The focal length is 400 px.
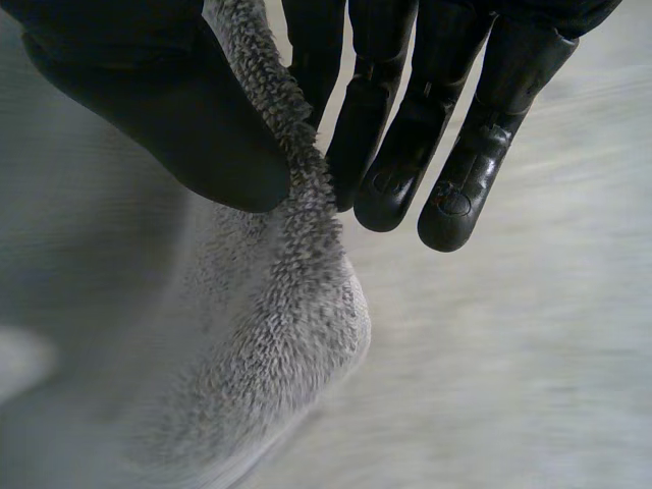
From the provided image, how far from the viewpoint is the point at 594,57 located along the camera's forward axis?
75.7 cm

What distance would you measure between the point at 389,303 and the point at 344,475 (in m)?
0.21

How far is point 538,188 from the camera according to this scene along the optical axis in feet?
2.10

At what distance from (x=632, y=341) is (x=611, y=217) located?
0.20 metres

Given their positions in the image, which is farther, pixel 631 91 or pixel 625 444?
pixel 631 91

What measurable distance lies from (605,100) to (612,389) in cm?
51.0

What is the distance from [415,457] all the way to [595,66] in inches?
30.12

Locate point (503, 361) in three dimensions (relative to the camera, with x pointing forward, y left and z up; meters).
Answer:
(0.553, -0.251, -0.166)

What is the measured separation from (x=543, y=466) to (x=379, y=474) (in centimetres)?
23.1

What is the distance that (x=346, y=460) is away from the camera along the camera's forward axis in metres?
0.48

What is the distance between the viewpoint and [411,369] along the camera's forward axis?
1.707ft

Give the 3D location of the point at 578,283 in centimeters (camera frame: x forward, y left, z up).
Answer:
(61.1, -39.2, -6.5)

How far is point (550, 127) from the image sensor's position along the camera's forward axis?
0.68 meters

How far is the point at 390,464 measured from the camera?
487 millimetres

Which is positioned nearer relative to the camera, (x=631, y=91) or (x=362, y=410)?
(x=362, y=410)

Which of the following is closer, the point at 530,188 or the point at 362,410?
the point at 362,410

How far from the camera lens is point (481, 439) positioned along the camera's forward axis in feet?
1.71

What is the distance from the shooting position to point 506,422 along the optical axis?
534 mm

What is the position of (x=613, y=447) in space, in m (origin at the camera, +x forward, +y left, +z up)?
(0.558, -0.409, -0.290)

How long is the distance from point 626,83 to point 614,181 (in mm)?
227

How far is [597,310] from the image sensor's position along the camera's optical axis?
23.87 inches
